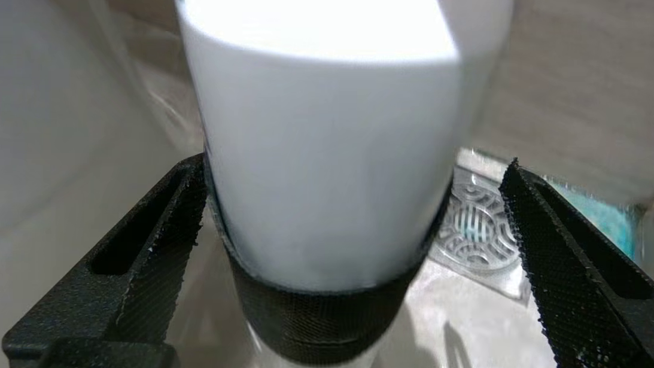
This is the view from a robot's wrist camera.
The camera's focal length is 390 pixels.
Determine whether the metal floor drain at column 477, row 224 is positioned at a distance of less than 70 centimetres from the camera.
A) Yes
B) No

A

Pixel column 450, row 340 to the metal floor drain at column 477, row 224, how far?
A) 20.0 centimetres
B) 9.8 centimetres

B

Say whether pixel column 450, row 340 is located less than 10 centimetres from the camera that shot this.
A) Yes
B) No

B

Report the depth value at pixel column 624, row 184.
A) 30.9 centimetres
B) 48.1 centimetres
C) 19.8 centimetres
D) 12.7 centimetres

A

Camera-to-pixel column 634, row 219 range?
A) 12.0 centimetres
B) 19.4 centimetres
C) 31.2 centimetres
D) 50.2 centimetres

C

